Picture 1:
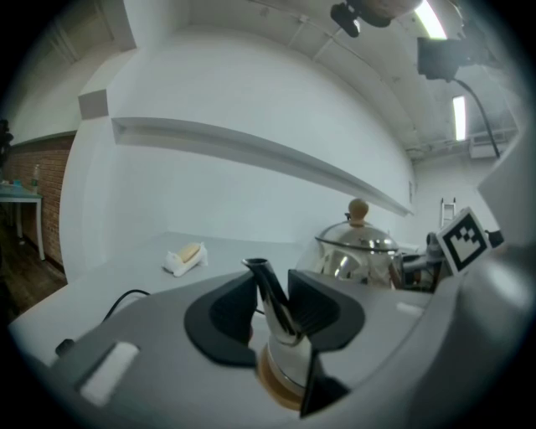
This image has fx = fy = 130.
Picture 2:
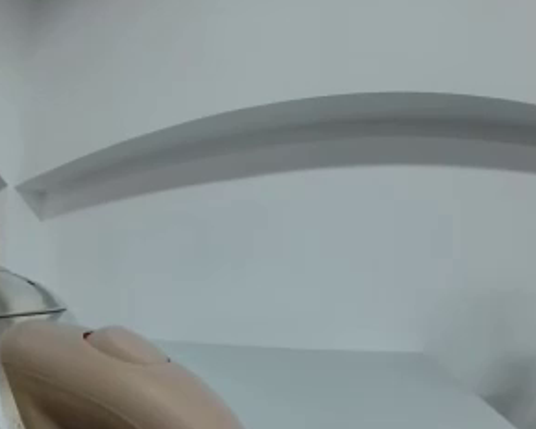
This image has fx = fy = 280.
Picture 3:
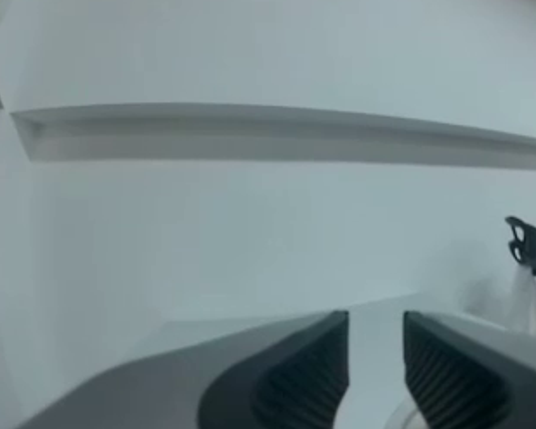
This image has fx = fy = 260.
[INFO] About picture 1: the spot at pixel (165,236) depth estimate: 625 mm
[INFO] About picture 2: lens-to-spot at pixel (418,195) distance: 862 mm
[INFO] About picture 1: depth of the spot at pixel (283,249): 840 mm
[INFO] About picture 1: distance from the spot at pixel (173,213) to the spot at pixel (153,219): 159 mm
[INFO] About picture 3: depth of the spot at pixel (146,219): 983 mm
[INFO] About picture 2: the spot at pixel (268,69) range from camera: 866 mm
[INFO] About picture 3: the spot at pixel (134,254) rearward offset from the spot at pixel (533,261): 441 mm
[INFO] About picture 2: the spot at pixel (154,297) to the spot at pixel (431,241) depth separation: 125 mm
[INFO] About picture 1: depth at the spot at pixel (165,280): 279 mm
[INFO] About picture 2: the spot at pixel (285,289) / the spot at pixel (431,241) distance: 470 mm
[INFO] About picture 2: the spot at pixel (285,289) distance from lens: 873 mm
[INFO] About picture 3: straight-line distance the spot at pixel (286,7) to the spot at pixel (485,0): 1190 mm
